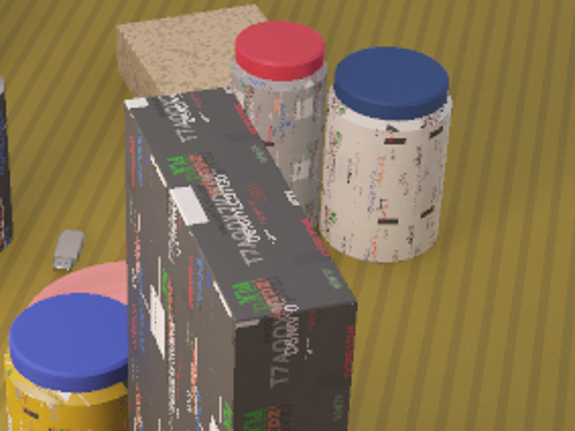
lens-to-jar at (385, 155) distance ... 51 inches
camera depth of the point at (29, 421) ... 42 inches
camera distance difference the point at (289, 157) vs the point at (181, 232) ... 18 inches
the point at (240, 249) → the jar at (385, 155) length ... 18 inches
